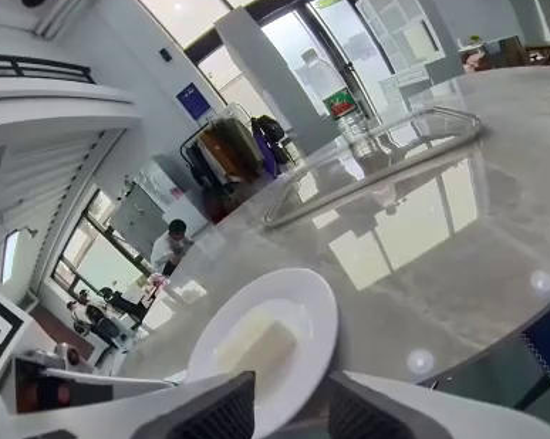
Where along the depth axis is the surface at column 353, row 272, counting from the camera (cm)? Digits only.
16.2

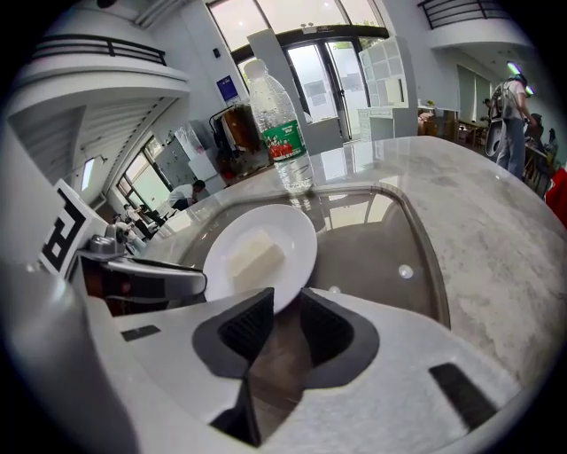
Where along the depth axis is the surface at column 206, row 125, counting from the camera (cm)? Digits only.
214.0

